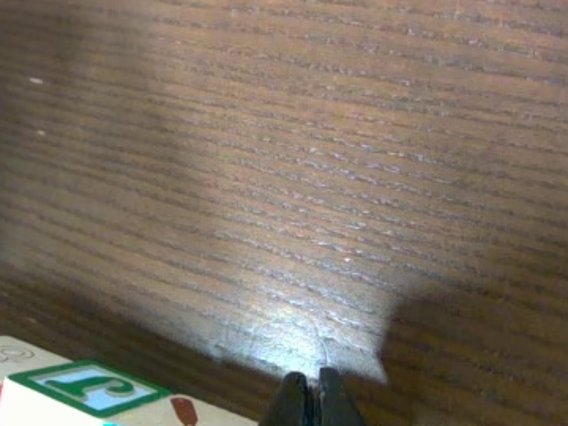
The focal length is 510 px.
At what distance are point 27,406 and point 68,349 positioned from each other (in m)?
0.035

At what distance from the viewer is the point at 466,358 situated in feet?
0.367

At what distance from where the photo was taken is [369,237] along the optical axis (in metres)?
0.123

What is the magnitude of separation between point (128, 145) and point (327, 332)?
7.9 cm

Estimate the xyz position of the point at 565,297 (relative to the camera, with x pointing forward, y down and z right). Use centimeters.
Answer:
(10.7, 1.8, 6.1)

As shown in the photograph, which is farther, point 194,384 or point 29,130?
point 29,130

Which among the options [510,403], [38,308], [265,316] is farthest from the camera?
[38,308]

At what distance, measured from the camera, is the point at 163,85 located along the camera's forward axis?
15.0cm

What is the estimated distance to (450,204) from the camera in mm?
118

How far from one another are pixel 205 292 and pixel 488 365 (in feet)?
0.235

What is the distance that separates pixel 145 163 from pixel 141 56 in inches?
1.29

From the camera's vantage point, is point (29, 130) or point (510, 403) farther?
point (29, 130)

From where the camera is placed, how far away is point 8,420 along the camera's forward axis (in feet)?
0.379

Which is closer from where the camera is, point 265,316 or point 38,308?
point 265,316

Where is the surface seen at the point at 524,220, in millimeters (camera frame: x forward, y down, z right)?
(112, 2, 54)

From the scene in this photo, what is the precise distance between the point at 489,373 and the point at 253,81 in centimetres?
9.4

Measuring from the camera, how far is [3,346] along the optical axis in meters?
0.144

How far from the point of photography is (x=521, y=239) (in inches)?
4.38

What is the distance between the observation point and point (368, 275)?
122 millimetres

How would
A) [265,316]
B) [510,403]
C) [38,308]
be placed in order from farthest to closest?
1. [38,308]
2. [265,316]
3. [510,403]

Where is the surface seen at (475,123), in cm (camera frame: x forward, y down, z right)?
(11.8, -2.1, 4.5)

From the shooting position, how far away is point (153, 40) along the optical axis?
153mm

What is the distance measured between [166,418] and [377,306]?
0.055 m
